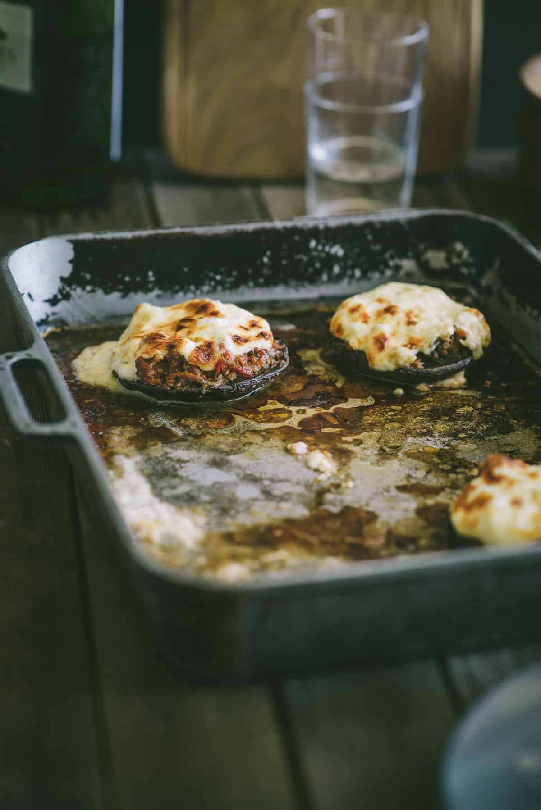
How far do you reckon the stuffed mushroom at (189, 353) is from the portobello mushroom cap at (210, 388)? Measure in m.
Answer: Estimated: 0.02 m.
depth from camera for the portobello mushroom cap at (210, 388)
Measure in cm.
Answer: Depth: 75 cm.
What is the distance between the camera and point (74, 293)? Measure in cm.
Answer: Close to 82 cm.
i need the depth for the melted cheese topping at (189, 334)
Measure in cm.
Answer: 76 cm or so.
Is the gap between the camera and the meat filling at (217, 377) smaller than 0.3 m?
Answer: No.
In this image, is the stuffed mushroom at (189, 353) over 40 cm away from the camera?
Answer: Yes.
